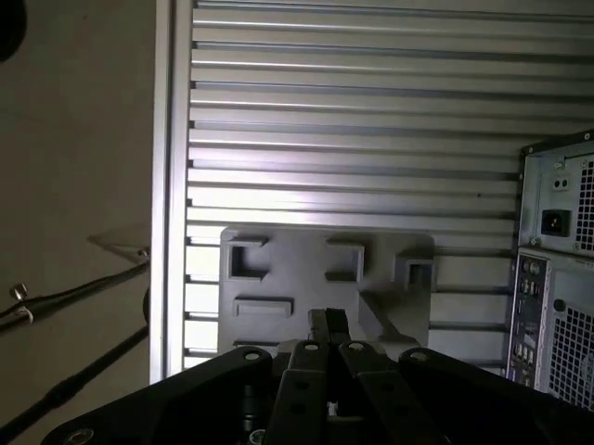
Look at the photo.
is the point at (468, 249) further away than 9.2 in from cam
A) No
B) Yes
B
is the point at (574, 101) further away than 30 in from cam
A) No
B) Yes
A
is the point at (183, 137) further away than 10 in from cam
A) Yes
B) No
A
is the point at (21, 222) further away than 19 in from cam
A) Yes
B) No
A
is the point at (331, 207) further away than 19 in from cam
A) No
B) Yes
A
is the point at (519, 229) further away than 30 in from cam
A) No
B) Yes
A
